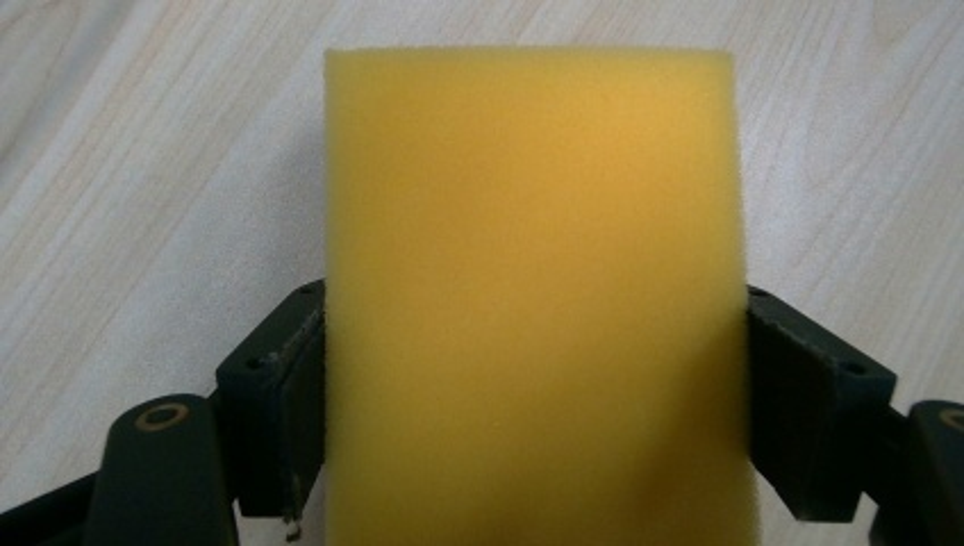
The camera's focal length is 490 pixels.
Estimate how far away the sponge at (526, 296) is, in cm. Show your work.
Actual size ≈ 6.6 cm
Edges: (328, 296), (744, 296)
Size in pixels = 744 - 328 = 416 px
Distance = focal length * actual size / size in pixels = 490 * 6.6 / 416 = 7.8 cm
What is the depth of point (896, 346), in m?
0.118
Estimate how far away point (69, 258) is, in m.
0.104
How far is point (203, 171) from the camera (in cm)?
10.8
